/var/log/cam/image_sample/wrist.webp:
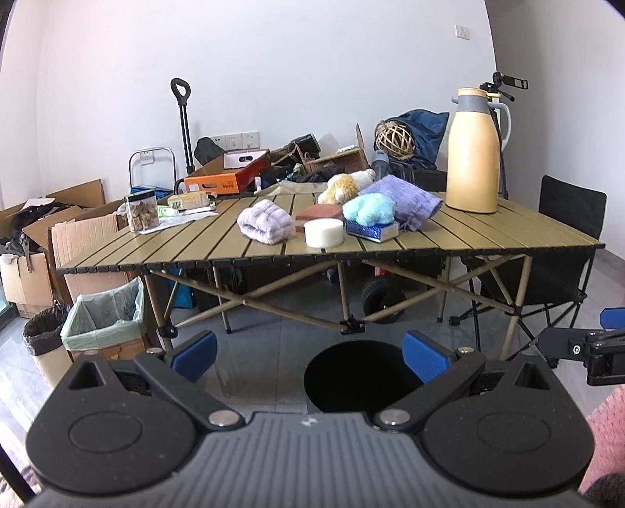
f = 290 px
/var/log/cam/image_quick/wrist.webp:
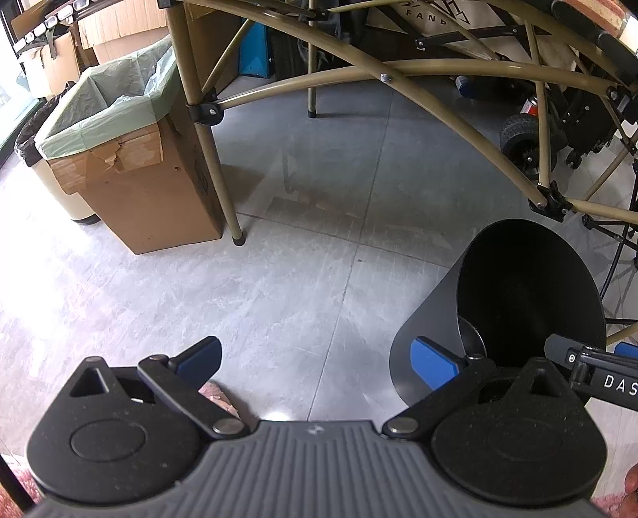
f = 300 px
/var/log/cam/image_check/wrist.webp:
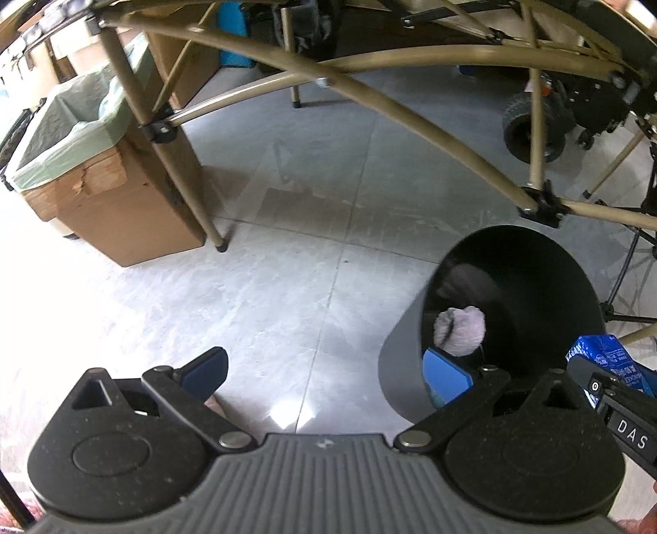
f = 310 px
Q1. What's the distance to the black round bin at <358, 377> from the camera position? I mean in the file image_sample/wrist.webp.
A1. roughly 0.605 meters

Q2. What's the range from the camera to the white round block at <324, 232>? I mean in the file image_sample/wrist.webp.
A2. roughly 0.440 meters

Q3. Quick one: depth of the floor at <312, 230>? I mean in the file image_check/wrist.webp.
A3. roughly 0.574 meters

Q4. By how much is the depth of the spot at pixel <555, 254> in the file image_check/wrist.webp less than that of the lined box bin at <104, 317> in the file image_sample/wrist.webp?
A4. 0.424 meters

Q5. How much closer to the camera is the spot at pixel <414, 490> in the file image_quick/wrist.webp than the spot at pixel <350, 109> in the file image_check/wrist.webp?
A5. 0.669 meters

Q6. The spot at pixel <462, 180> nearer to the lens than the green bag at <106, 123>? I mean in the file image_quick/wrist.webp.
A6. nope

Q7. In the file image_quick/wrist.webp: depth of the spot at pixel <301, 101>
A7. roughly 0.781 meters

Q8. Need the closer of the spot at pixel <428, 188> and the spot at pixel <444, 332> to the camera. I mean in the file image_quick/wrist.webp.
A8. the spot at pixel <444, 332>

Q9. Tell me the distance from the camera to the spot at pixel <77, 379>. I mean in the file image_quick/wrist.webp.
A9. roughly 0.065 meters

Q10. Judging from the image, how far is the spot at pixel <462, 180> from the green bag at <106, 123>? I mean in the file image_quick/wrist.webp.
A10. roughly 0.733 meters

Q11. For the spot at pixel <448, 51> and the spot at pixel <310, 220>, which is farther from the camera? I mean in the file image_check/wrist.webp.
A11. the spot at pixel <310, 220>

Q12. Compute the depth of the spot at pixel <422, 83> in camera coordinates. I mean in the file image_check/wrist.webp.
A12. roughly 0.763 meters

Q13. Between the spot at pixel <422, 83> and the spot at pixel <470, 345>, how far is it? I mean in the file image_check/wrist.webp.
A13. roughly 0.751 meters

